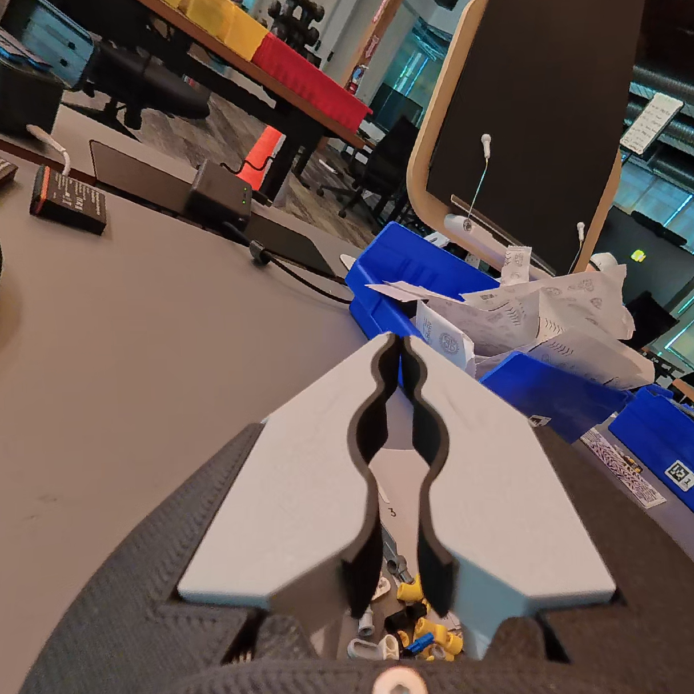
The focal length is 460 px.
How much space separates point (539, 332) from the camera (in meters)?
0.358

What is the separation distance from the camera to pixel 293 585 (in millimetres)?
64

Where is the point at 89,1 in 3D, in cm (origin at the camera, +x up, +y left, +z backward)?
(94.2, 68.7, -147.4)

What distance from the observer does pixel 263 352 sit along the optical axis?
346mm

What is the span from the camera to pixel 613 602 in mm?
56

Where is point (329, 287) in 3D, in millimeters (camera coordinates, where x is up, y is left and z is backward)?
(64, 14, -536)

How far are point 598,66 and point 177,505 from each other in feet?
2.368

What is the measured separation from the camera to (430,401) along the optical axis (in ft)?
0.331

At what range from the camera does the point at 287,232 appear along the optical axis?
612mm

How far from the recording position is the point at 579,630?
5.4 cm

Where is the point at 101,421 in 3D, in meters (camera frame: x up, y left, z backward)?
(-0.036, 0.108, -0.223)

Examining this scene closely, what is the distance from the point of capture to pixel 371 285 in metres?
0.445

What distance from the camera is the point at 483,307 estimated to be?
409 mm
